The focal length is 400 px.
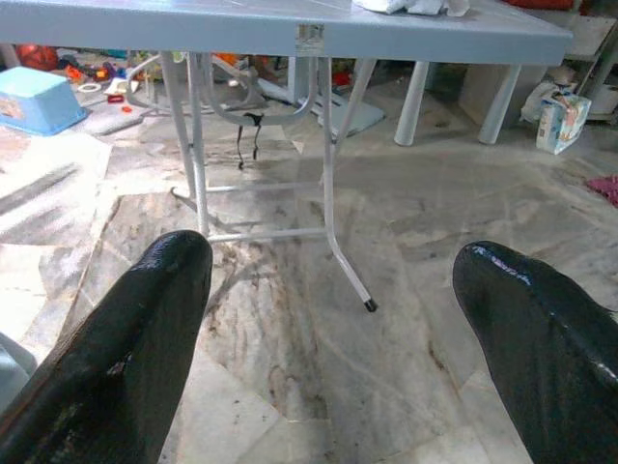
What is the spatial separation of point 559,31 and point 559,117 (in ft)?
4.434

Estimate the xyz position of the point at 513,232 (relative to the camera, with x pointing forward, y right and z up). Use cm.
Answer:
(130.9, 67.0, -0.4)

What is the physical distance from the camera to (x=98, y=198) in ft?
4.121

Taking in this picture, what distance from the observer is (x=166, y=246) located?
0.087 m

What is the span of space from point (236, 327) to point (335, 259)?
35.5 centimetres

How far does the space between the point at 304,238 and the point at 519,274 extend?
3.733ft

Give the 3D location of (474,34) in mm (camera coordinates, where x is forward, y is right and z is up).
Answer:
(503, 208, 253)

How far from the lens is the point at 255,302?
1020 millimetres

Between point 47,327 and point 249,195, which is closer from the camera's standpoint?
point 47,327

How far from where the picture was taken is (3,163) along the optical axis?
134.6cm

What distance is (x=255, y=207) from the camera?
1301 millimetres

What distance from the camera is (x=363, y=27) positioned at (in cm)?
47.1

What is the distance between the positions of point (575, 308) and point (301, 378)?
876 millimetres

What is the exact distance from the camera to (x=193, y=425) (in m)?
0.788

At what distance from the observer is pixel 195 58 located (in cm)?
68.0

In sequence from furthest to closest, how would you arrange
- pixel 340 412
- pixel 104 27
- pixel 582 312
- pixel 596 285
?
pixel 596 285 → pixel 340 412 → pixel 104 27 → pixel 582 312

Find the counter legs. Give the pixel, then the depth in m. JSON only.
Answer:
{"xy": [328, 185], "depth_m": 1.017}

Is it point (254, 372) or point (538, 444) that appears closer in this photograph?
point (538, 444)
